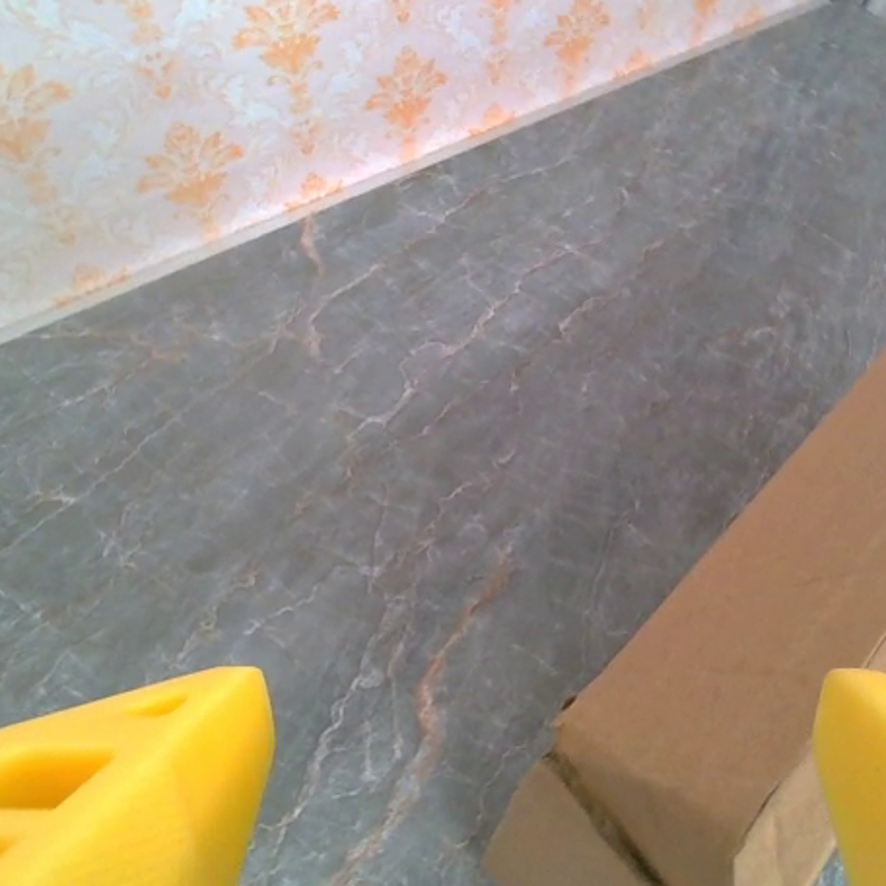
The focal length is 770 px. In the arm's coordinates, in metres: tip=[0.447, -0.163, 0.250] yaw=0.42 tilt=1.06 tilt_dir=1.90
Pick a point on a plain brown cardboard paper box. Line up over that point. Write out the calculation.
Plain brown cardboard paper box: at (867, 554)
Going straight down, the gripper lands at: (453, 865)
Error right in the picture ≈ 0.089 m
Error up in the picture ≈ 0.055 m
Picture right, in the arm's axes = (cos(yaw), sin(yaw)) = (cos(0.42), sin(0.42)) = (0.913, 0.408)
Picture up, in the arm's axes = (-sin(yaw), cos(yaw)) = (-0.408, 0.913)
Move = error right * picture right + error up * picture up = 0.089 * (0.913, 0.408) + 0.055 * (-0.408, 0.913) = (0.059, 0.087) m
New position = tip + move = (0.447, -0.163) + (0.059, 0.087) = (0.506, -0.076) m
Length of the move = sqrt(0.059^2 + 0.087^2) = 0.105 m
Lined up before the move (within 0.02 m)? 0.105 >= 0.02, so no
